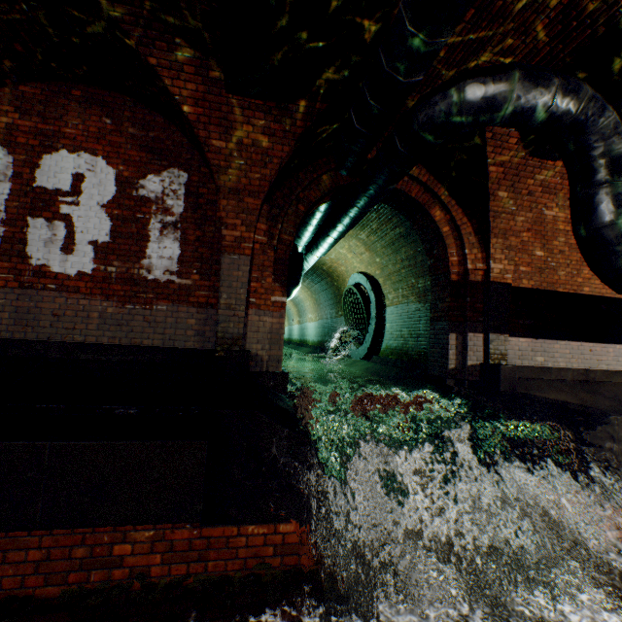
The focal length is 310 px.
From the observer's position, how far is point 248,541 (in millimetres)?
2877

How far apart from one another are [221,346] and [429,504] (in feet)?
11.5

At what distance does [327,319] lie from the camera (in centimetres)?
1798

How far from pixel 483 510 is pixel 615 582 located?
183 centimetres

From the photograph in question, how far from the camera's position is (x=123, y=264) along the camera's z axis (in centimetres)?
489

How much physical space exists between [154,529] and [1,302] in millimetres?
4143

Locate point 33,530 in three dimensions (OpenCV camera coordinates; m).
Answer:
(-2.23, 1.76, 2.49)

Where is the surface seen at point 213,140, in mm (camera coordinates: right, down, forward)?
(-1468, -2564, 4676)

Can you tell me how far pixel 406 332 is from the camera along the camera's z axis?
29.5 ft

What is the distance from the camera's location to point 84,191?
191 inches

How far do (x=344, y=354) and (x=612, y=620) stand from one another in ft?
35.4

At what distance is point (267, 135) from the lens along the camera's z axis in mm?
4730

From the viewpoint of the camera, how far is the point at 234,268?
504cm

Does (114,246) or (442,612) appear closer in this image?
(442,612)

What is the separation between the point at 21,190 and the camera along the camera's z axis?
184 inches

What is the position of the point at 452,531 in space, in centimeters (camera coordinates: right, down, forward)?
(159, 248, 350)

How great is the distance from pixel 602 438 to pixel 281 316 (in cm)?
453

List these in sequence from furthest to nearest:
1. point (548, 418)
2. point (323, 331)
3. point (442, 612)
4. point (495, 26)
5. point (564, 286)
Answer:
point (323, 331) → point (564, 286) → point (548, 418) → point (495, 26) → point (442, 612)

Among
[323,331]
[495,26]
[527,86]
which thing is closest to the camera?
[527,86]

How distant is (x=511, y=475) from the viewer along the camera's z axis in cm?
353

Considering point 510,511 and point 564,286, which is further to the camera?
point 564,286

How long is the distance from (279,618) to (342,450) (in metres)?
1.62

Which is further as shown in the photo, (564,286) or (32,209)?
(564,286)
